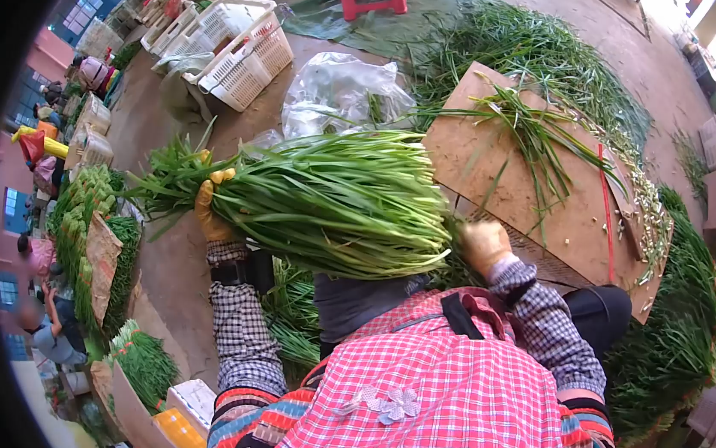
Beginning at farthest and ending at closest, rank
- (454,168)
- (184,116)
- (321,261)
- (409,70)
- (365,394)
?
(184,116) → (409,70) → (454,168) → (321,261) → (365,394)

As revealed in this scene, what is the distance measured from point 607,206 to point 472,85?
1.441 ft

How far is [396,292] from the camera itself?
457mm

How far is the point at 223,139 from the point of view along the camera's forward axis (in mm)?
1135

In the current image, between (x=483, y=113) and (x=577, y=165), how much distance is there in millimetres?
260

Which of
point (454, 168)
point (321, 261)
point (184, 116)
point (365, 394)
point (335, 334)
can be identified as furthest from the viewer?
point (184, 116)

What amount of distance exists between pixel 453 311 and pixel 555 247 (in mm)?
290

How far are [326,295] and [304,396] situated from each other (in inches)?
9.69

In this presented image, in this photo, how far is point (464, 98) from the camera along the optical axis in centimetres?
50.8

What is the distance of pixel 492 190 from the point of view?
0.47 meters

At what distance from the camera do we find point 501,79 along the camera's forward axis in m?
0.49

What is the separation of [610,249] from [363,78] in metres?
0.99

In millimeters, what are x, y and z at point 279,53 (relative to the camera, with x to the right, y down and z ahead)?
(-398, -804, 1023)

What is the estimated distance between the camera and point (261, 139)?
990 millimetres

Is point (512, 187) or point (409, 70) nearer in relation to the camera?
point (512, 187)

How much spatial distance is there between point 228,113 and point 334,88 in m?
0.56

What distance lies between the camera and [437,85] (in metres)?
0.94

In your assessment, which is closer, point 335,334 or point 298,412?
point 298,412

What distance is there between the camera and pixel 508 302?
364 millimetres

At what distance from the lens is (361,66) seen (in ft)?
2.91

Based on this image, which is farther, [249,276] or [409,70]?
[409,70]

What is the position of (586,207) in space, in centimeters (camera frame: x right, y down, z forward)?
(50.8, -4.0, 42.2)

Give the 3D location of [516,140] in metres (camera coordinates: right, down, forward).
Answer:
(0.331, -0.182, 0.463)
